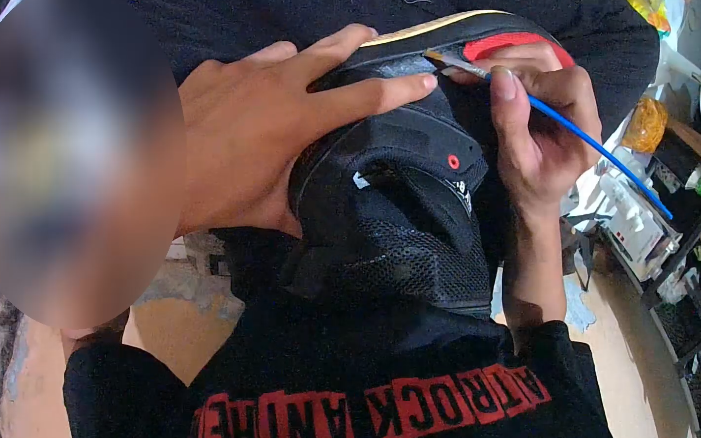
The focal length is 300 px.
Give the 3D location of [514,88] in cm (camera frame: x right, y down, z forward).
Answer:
(8.0, -6.5, 12.1)

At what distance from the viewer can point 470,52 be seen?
159 mm

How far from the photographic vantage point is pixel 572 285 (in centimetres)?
66.8

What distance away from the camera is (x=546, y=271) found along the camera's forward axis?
0.243 meters

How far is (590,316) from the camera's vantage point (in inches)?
23.32

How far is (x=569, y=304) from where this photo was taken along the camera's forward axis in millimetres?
616

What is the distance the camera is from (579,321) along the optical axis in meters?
0.569

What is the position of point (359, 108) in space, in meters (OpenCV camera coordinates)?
(0.005, -0.055, 0.143)

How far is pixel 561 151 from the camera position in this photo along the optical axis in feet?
0.441

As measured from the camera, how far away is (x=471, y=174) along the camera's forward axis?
17.5 cm

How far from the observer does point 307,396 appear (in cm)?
17.0

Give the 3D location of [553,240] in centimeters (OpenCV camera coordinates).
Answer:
(17.9, 1.6, 22.2)
